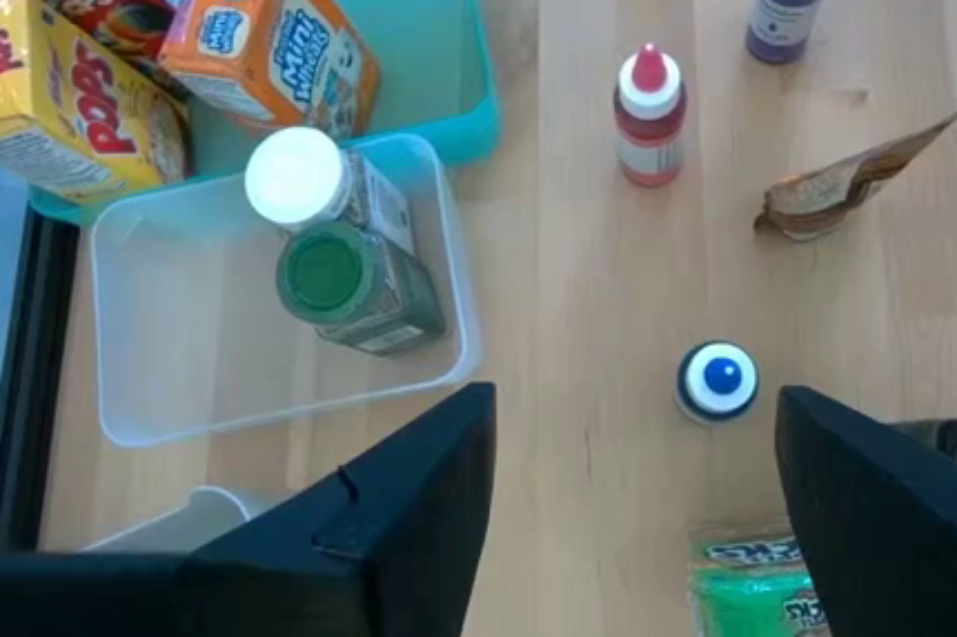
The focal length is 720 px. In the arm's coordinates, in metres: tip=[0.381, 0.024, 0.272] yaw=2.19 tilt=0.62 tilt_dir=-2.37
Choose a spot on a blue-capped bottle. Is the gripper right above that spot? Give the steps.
Blue-capped bottle: at (717, 381)
Going straight down, the gripper lands at: (648, 462)
Gap right in the image ≈ 0.029 m
Gap up in the image ≈ 0.029 m
Image right, in the arm's axes = (cos(yaw), sin(yaw)) = (cos(2.19), sin(2.19)) = (-0.580, 0.814)
Image up, in the arm's axes = (-sin(yaw), cos(yaw)) = (-0.814, -0.580)
Move = gap right · image right + gap up · image up = 0.029 · (-0.580, 0.814) + 0.029 · (-0.814, -0.580) = (-0.040, 0.007) m
Target = tip + move = (0.381, 0.024) + (-0.040, 0.007) = (0.341, 0.031) m
Length of the move = √((-0.040)² + 0.007²) = 0.041 m
Lined up (within 0.02 m)? 0.041 ≥ 0.02, so no
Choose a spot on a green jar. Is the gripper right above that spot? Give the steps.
Green jar: at (354, 286)
Going straight down, the gripper lands at: (648, 462)
Gap right in the image ≈ -0.119 m
Gap up in the image ≈ 0.070 m
Image right, in the arm's axes = (cos(yaw), sin(yaw)) = (cos(2.19), sin(2.19)) = (-0.580, 0.814)
Image up, in the arm's axes = (-sin(yaw), cos(yaw)) = (-0.814, -0.580)
Move = gap right · image right + gap up · image up = -0.119 · (-0.580, 0.814) + 0.070 · (-0.814, -0.580) = (0.012, -0.137) m
Target = tip + move = (0.381, 0.024) + (0.012, -0.137) = (0.393, -0.113) m
Length of the move = √(0.012² + (-0.137)²) = 0.138 m
Lined up (within 0.02 m)? 0.138 ≥ 0.02, so no
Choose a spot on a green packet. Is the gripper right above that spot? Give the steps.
Green packet: at (762, 624)
Going straight down, the gripper lands at: (648, 462)
Gap right in the image ≈ 0.038 m
Gap up in the image ≈ -0.058 m
Image right, in the arm's axes = (cos(yaw), sin(yaw)) = (cos(2.19), sin(2.19)) = (-0.580, 0.814)
Image up, in the arm's axes = (-sin(yaw), cos(yaw)) = (-0.814, -0.580)
Move = gap right · image right + gap up · image up = 0.038 · (-0.580, 0.814) + (-0.058) · (-0.814, -0.580) = (0.025, 0.065) m
Target = tip + move = (0.381, 0.024) + (0.025, 0.065) = (0.406, 0.089) m
Length of the move = √(0.025² + 0.065²) = 0.070 m
Lined up (within 0.02 m)? 0.070 ≥ 0.02, so no
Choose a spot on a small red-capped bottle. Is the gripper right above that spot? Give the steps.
Small red-capped bottle: at (653, 83)
Going straight down, the gripper lands at: (648, 462)
Gap right in the image ≈ 0.009 m
Gap up in the image ≈ 0.158 m
Image right, in the arm's axes = (cos(yaw), sin(yaw)) = (cos(2.19), sin(2.19)) = (-0.580, 0.814)
Image up, in the arm's axes = (-sin(yaw), cos(yaw)) = (-0.814, -0.580)
Move = gap right · image right + gap up · image up = 0.009 · (-0.580, 0.814) + 0.158 · (-0.814, -0.580) = (-0.134, -0.084) m
Target = tip + move = (0.381, 0.024) + (-0.134, -0.084) = (0.247, -0.060) m
Length of the move = √((-0.134)² + (-0.084)²) = 0.158 m
Lined up (within 0.02 m)? 0.158 ≥ 0.02, so no
